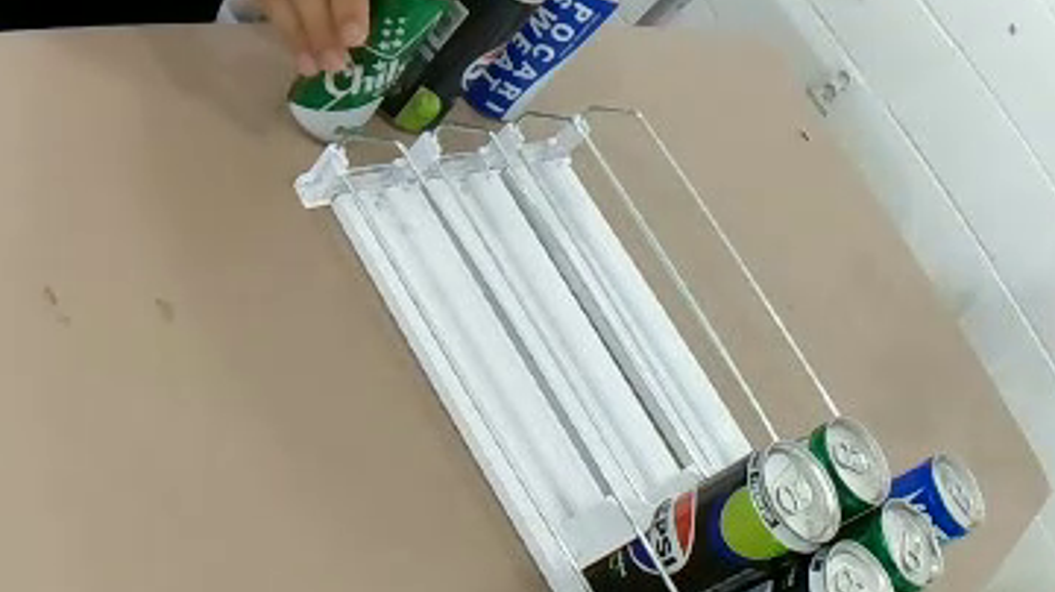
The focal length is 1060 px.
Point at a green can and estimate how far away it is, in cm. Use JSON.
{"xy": [842, 444], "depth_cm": 53.7}
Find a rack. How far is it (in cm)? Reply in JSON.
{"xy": [584, 402], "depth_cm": 63.7}
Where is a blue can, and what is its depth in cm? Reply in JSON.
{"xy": [942, 487], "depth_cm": 58.2}
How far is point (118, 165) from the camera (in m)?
0.519
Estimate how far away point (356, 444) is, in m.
0.529
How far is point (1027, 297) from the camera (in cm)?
193.1
